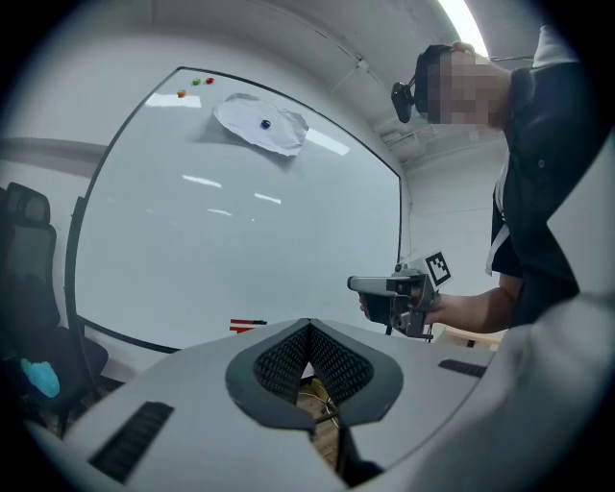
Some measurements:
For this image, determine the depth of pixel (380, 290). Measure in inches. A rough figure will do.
9 inches.

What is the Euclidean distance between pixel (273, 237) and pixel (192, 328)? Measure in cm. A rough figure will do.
31 centimeters.

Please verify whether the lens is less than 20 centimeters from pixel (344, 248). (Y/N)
N.

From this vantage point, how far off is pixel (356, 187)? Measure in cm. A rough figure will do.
56 centimeters.

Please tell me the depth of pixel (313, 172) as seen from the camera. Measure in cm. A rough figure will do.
46 centimeters.

